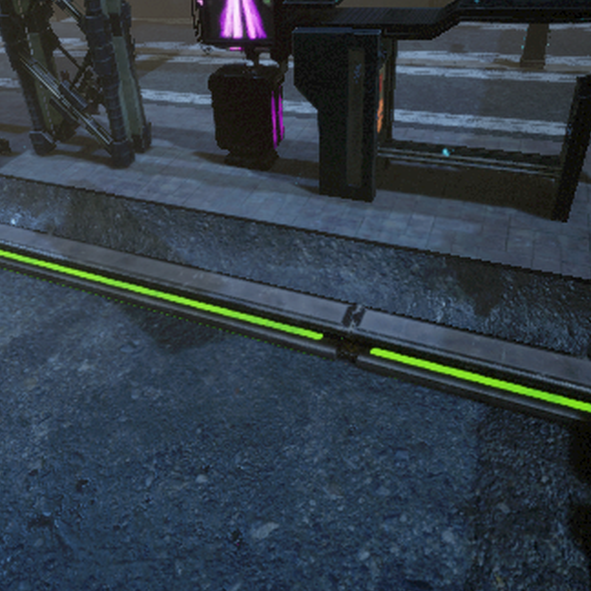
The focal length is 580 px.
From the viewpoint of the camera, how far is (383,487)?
8.64 meters

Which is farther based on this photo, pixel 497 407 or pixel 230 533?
pixel 497 407

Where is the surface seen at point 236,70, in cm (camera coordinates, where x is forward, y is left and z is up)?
(1216, 130, 495)

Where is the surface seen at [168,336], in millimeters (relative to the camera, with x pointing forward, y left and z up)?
(10765, 2372, -713)

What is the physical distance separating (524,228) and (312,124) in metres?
6.17

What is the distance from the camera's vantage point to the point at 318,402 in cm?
968

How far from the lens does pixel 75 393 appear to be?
9758mm

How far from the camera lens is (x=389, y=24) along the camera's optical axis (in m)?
9.98

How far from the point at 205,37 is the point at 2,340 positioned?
741 cm

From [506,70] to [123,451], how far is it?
1520 centimetres

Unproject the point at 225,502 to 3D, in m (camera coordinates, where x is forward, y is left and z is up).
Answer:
(8.41, 1.02, -2.72)

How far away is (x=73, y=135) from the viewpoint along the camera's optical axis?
49.8 ft

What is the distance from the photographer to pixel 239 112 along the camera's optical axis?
12.4 m

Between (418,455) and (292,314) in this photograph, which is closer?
(418,455)

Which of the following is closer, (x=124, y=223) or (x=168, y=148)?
(x=124, y=223)

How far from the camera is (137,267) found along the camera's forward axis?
11150 millimetres

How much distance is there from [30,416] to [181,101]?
1087cm

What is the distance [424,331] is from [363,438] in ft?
6.33

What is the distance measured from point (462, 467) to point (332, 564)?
2268 mm

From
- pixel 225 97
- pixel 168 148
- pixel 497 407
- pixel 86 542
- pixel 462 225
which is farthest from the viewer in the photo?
pixel 168 148

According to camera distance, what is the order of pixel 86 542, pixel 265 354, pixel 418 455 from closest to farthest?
1. pixel 86 542
2. pixel 418 455
3. pixel 265 354

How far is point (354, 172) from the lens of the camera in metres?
11.8

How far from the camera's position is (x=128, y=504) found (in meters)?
8.34
